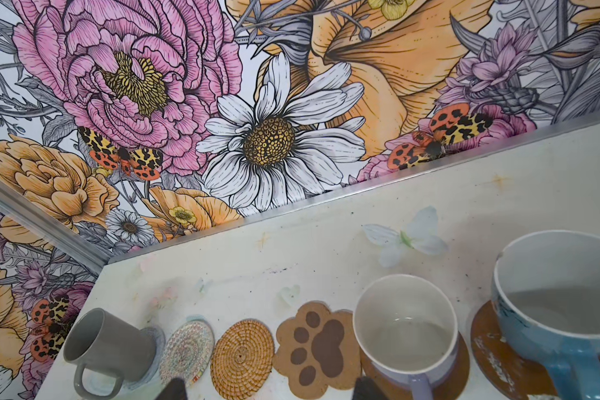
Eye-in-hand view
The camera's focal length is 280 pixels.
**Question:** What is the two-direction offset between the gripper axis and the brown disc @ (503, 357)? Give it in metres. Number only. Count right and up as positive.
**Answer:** +0.232, -0.134

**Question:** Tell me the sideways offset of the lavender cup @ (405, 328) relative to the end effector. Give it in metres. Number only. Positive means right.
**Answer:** +0.161

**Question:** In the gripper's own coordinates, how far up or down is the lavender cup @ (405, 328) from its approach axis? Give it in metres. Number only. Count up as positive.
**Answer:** -0.147

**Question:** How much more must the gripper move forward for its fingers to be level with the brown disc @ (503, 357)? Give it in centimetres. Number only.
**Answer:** 12.7

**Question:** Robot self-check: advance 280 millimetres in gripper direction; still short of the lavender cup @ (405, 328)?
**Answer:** No

